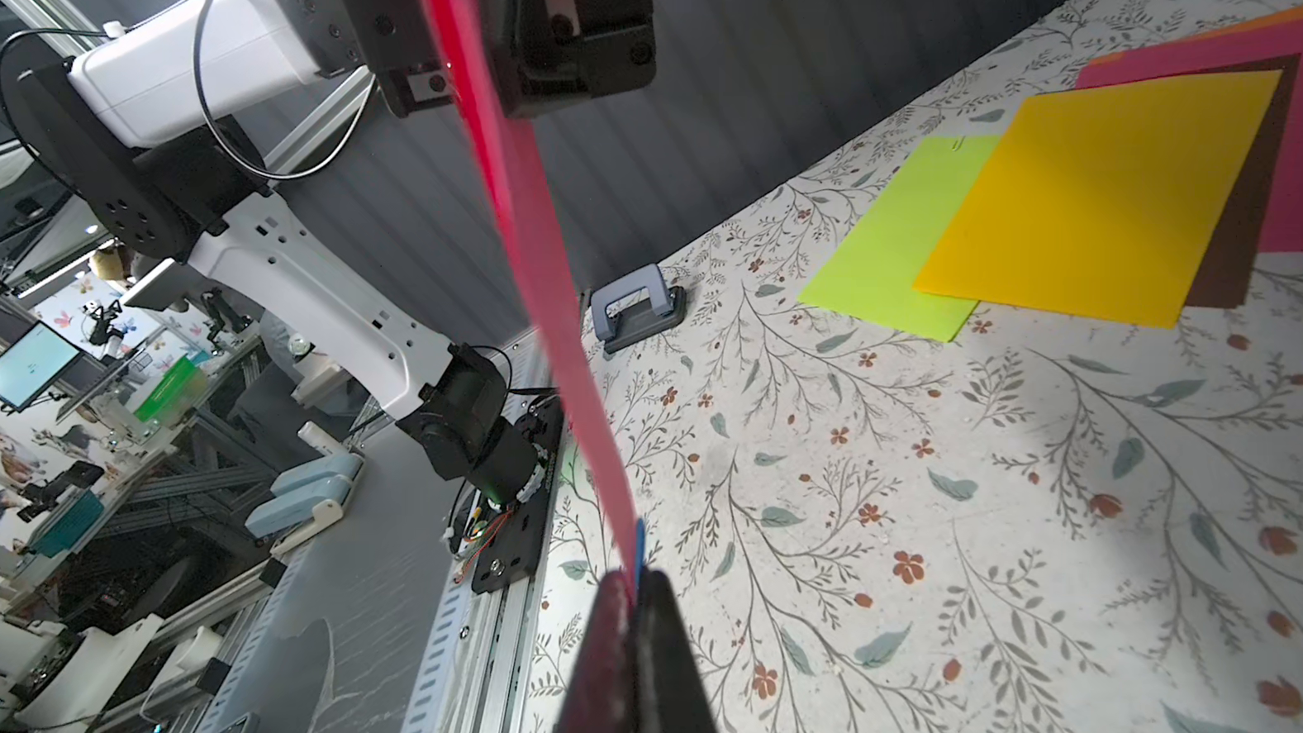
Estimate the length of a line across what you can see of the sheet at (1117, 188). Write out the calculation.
True size ≈ 16.9 cm
Opposite edges: (1002, 139), (1212, 230)
Size in pixels = √((1212 - 1002)² + (230 - 139)²) = 229 px
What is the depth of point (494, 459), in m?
0.51
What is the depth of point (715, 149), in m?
0.71
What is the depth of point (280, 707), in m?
0.54
